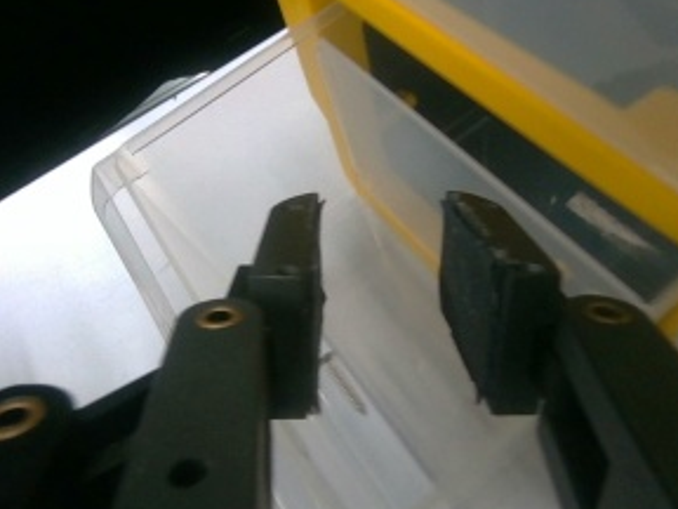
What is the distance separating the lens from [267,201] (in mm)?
258

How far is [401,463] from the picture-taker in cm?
18.5

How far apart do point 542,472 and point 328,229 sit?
13.3 centimetres

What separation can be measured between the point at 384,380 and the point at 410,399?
1.3 centimetres

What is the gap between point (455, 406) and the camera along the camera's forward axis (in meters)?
0.190

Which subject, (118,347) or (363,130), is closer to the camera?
(363,130)

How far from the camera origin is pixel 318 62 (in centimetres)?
16.3

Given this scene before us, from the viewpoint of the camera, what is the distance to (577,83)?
9.8 centimetres

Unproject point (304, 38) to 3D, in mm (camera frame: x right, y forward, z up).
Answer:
(-11, 160, 68)

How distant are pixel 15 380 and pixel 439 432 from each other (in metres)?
0.188

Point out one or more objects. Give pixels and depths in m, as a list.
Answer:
- thin screw (344,385): 0.204 m

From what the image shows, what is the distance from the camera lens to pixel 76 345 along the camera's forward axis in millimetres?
235

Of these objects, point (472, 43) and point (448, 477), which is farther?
point (448, 477)

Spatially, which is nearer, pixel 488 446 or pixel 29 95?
pixel 488 446

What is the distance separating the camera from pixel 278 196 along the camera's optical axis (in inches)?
10.14

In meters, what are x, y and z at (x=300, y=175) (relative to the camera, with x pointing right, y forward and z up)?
(-0.020, 0.262, 0.040)

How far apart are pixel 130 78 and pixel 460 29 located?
0.328 m

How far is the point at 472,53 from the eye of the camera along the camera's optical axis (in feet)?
0.361
